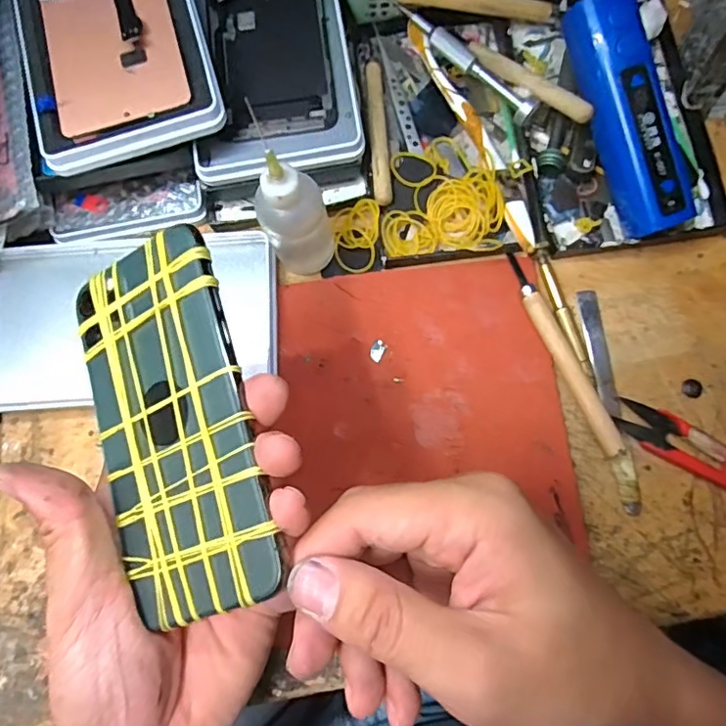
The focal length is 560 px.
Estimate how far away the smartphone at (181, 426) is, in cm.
21.1
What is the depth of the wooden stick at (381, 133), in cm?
35.3
